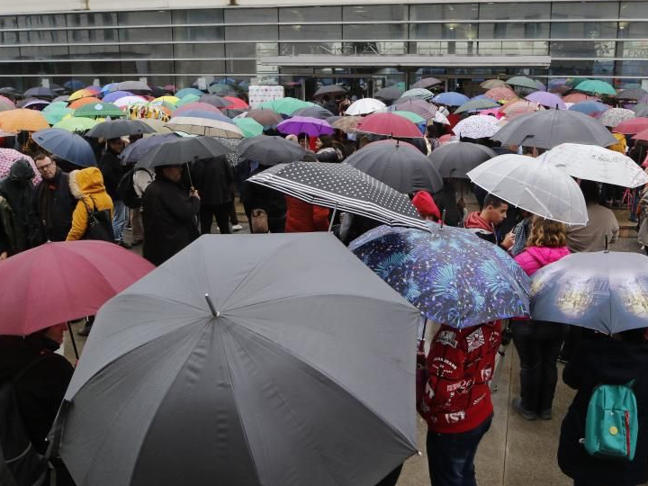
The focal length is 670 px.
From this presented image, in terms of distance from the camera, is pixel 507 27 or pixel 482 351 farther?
pixel 507 27

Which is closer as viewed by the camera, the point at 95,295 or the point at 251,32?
the point at 95,295

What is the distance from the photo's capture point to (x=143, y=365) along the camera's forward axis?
7.14 ft

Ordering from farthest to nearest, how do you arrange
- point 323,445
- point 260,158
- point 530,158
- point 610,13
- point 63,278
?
point 610,13
point 260,158
point 530,158
point 63,278
point 323,445

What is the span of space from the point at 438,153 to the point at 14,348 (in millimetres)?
5582

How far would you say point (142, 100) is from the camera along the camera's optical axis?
15.8 metres

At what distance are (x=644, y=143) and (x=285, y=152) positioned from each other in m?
7.07

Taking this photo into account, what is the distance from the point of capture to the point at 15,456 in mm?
2994

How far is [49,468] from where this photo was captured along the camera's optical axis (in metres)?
3.14

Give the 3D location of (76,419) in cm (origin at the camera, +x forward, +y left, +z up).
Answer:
(228, 83, -60)

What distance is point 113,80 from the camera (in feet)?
101

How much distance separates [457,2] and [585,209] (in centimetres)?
2370

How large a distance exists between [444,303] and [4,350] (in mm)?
2037

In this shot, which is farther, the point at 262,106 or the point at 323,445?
the point at 262,106

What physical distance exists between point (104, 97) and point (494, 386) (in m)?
16.0

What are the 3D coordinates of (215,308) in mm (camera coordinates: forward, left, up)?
(2234, 359, -217)

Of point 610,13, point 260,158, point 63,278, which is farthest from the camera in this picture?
point 610,13

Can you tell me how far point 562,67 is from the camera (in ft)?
84.7

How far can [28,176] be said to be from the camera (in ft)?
23.4

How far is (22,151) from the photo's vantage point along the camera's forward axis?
426 inches

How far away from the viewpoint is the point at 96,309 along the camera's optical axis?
327 cm

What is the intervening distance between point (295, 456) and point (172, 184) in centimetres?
475

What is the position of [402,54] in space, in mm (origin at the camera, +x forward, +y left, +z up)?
(26664, -3153, 7532)
